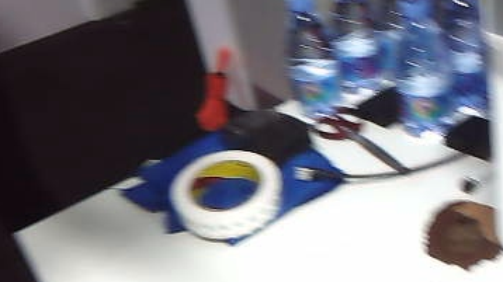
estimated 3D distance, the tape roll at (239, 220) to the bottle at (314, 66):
29.6 cm
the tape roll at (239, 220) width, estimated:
12.1 cm
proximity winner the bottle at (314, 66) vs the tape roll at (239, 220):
the tape roll
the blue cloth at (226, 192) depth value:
72.0 cm
